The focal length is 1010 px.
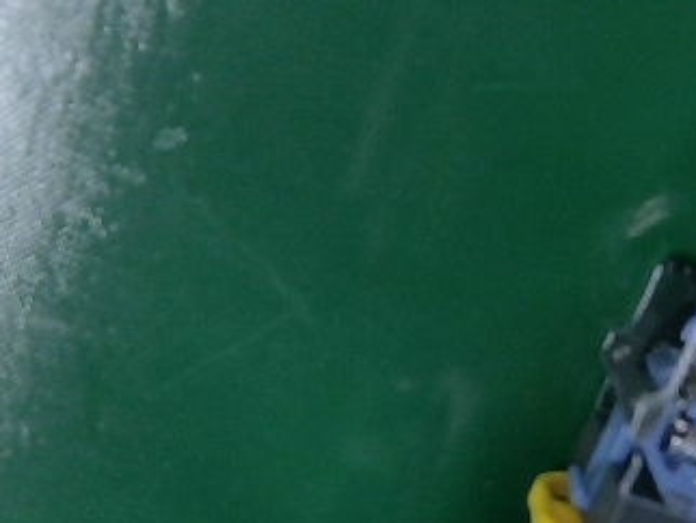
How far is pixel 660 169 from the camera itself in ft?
0.425

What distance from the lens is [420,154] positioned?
0.436 feet

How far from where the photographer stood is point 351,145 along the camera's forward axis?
0.134 m

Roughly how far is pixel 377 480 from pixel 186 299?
0.038 m

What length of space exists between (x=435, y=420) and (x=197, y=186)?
46 millimetres

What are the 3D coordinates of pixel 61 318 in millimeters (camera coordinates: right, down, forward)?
(-39, 8, 145)

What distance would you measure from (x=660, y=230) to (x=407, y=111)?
3.7 centimetres

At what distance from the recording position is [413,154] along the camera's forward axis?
133mm

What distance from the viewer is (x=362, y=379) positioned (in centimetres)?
14.3

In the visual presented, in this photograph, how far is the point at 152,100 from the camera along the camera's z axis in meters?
0.135

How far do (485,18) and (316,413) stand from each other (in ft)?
0.194

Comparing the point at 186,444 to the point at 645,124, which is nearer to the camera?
the point at 645,124

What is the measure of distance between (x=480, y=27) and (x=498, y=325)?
0.039 m

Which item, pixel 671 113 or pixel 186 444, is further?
pixel 186 444

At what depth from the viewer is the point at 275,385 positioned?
0.145m

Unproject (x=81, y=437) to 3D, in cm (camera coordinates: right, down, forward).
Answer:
(-3.8, 2.6, 15.0)

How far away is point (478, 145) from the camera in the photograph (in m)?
0.132

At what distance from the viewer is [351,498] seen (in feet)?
0.486

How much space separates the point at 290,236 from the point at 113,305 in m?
0.027

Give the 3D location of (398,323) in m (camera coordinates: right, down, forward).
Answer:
(0.007, 0.008, 0.140)
